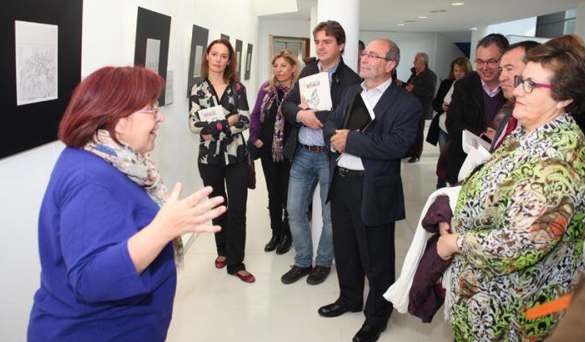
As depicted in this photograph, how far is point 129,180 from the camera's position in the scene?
1.52 m

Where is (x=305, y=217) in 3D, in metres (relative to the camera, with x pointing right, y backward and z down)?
(0.11, -4.00, 0.42)

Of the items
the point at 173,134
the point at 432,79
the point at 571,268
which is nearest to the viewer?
the point at 571,268

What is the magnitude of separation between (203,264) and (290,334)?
4.77 ft

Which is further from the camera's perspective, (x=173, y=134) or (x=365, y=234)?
(x=173, y=134)

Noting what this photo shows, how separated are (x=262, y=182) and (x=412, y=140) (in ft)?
16.6

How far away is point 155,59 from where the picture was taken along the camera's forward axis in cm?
398

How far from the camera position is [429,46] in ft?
75.4

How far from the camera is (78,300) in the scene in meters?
1.47

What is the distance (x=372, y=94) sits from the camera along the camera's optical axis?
3.03 metres

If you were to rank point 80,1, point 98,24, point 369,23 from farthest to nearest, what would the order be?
point 369,23 > point 98,24 > point 80,1

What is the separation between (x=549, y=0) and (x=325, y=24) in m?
9.88

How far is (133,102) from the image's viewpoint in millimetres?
1485

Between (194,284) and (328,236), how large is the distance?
125cm

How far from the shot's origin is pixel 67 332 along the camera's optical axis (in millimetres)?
1471

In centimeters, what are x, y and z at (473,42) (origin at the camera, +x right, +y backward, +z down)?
(748, -1852, -529)

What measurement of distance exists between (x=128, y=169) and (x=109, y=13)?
2.10 meters

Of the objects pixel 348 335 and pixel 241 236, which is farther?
pixel 241 236

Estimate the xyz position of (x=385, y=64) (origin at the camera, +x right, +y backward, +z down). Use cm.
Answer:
(60, -292, -69)

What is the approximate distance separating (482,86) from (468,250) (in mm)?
2040

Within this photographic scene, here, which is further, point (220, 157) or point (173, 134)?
point (173, 134)

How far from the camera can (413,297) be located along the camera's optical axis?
7.50 ft

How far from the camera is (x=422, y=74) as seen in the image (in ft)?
28.2
